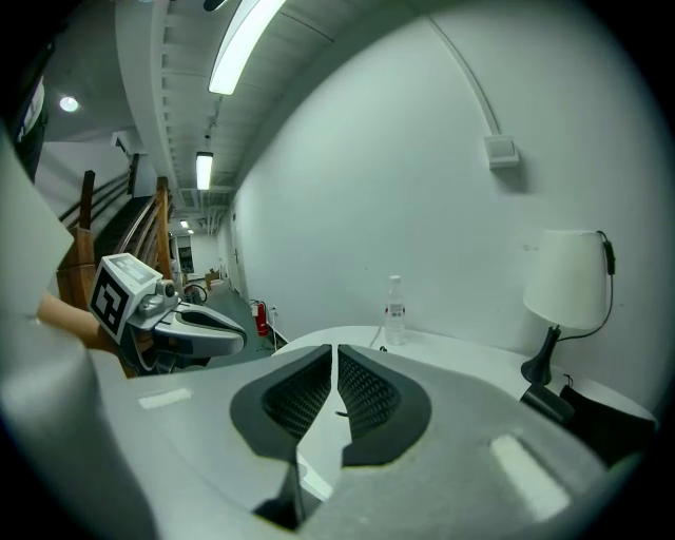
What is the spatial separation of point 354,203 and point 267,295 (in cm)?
156.4

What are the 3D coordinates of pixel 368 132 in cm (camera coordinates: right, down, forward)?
(13.3, -58.2, 55.9)

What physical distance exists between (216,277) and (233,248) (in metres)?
1.897

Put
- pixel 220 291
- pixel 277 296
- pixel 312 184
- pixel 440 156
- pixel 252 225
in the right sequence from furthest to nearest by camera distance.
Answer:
pixel 220 291 > pixel 252 225 > pixel 277 296 > pixel 312 184 > pixel 440 156

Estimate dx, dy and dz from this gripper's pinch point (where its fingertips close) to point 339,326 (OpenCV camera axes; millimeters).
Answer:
(15, 286, 782)

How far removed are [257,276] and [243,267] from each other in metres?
0.946

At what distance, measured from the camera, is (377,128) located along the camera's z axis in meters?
0.527

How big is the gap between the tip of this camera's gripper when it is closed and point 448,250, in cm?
50.2

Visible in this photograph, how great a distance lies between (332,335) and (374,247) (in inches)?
15.31

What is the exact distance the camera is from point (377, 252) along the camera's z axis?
0.641m

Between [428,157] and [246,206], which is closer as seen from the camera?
[428,157]

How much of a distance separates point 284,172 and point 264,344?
185.9cm

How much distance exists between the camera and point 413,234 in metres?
0.519

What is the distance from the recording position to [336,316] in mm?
894

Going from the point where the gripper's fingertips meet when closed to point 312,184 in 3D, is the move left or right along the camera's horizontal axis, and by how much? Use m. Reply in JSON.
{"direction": "left", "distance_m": 0.141}

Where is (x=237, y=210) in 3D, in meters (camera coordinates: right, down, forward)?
(-1.798, -1.034, 2.516)

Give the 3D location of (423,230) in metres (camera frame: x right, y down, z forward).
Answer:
(0.289, -0.126, 0.493)

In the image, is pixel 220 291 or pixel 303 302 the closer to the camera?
pixel 303 302

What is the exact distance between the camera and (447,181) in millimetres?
404

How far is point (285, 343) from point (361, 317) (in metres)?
1.269

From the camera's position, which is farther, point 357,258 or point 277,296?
point 277,296

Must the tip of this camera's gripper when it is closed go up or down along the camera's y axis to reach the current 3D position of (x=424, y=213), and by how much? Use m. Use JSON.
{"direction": "up", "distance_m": 0.234}

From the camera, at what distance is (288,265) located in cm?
124.9

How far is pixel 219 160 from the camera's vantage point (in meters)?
1.915

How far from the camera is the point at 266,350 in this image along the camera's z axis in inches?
63.81

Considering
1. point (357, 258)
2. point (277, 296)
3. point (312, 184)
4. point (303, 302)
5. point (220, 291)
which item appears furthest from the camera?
point (220, 291)

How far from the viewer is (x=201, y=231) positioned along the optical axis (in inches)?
153.40
